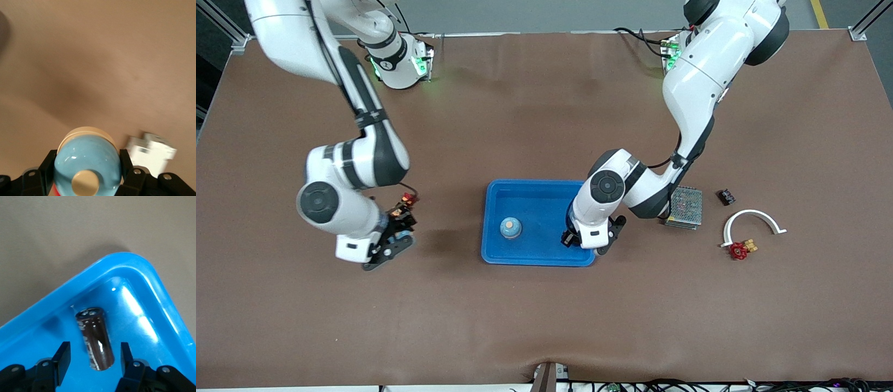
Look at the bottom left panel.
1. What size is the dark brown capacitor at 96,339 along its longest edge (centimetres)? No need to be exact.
7
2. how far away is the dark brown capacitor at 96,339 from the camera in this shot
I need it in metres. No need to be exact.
0.15
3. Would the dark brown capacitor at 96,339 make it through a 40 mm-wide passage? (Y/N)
Y
